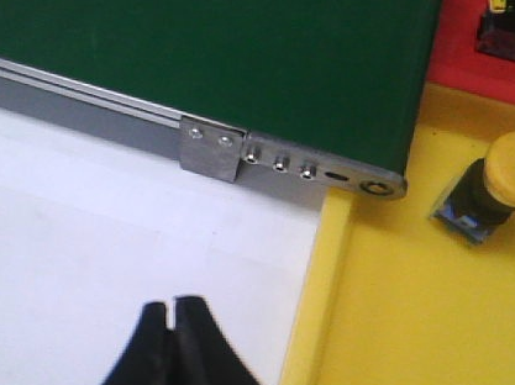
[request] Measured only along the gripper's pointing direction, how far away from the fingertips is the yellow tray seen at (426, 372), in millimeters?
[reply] 171 mm
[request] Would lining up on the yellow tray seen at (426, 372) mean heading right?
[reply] Yes
